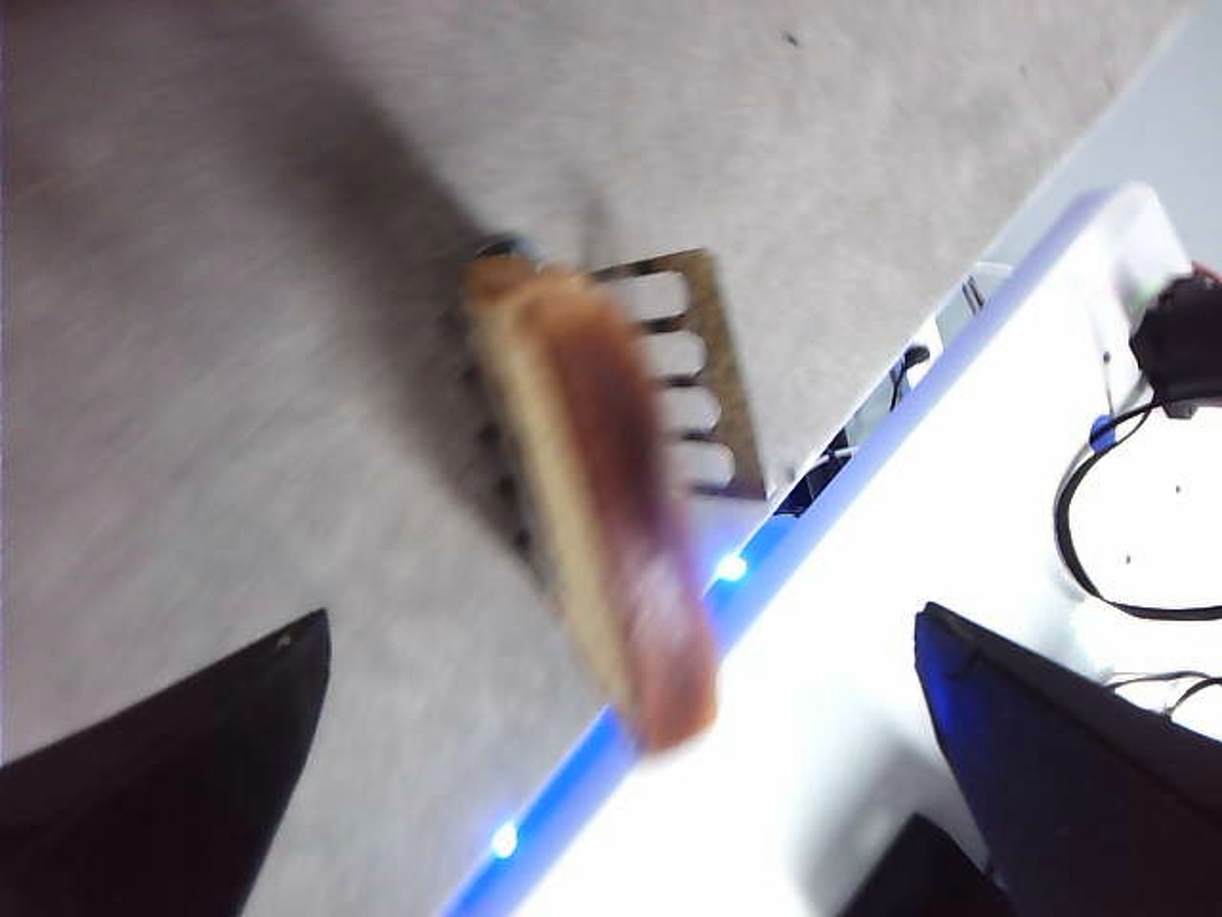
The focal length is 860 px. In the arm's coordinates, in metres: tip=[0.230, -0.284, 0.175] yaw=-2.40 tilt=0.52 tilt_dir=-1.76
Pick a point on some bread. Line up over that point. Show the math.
Bread: pixel (592, 516)
Going straight down, the gripper lands at: (410, 529)
Offset right in the picture ≈ 0.018 m
Offset up in the picture ≈ 0.014 m
Picture right, in the arm's axes = (cos(yaw), sin(yaw)) = (cos(-2.40), sin(-2.40)) = (-0.737, -0.675)
Picture up, in the arm's axes = (-sin(yaw), cos(yaw)) = (0.675, -0.737)
Move = offset right × picture right + offset up × picture up = 0.018 × (-0.737, -0.675) + 0.014 × (0.675, -0.737) = (-0.004, -0.022) m
Target = tip + move = (0.230, -0.284) + (-0.004, -0.022) = (0.226, -0.306) m
Distance to move = √((-0.004)² + (-0.022)²) = 0.022 m
Lined up before moving (within 0.02 m)? 0.022 ≥ 0.02, so no
